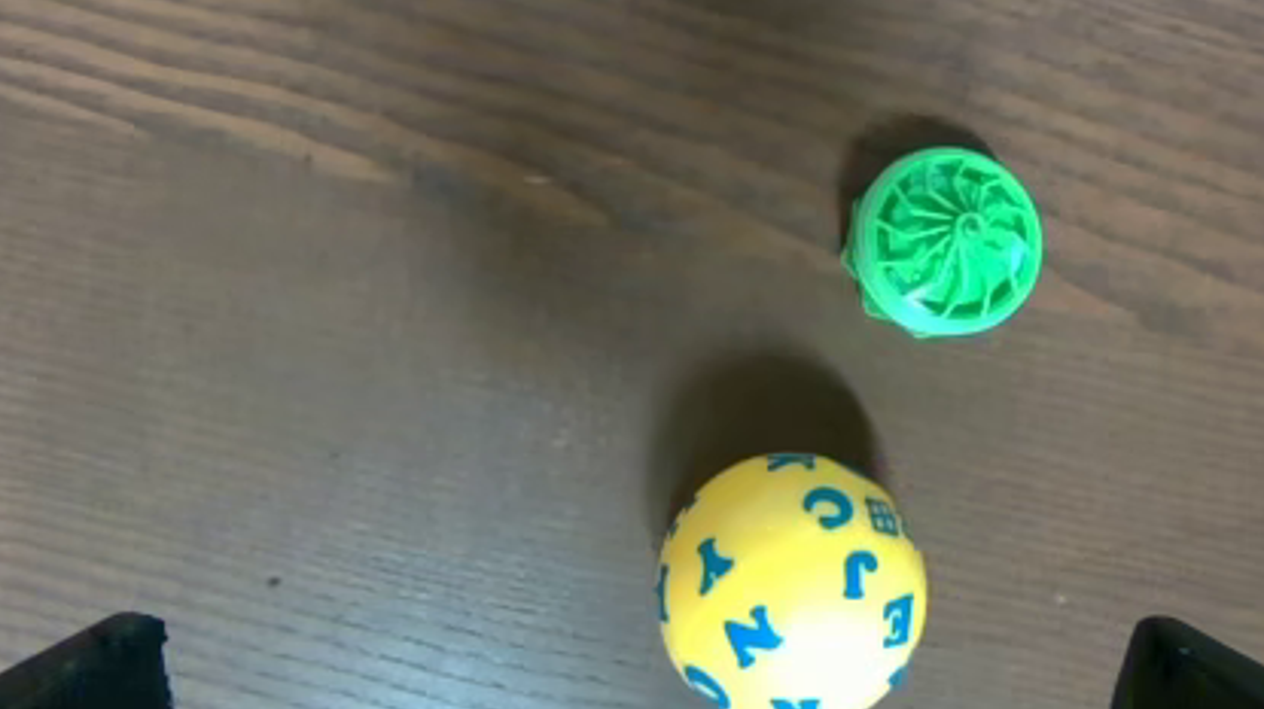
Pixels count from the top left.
[INFO] the green disc toy aperture needed: 5 cm
[INFO] closest to lens, the green disc toy or the yellow ball: The yellow ball
[INFO] true distance the green disc toy at (942, 247) to the yellow ball at (793, 567): 10 cm
